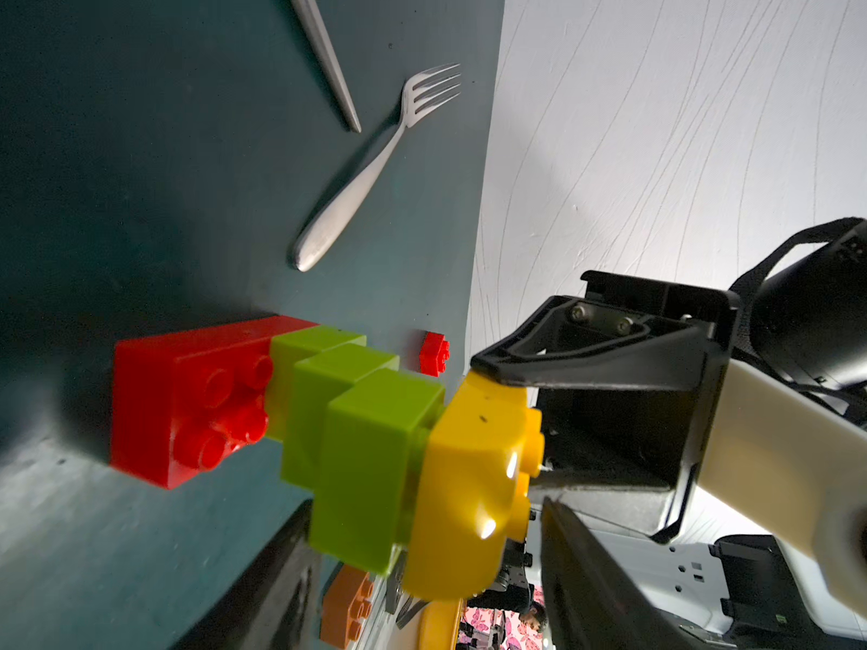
* **the fork handle horizontal offset from tool tip:** Left by 5.1 cm.
* **finger-to-lime green brick @ (379, 423) gap:** 3.9 cm.
* **end effector to the fork handle axial:** 9.6 cm.
* **wrist image vertical delta from the gripper axis to the fork handle:** Up by 4.5 cm.
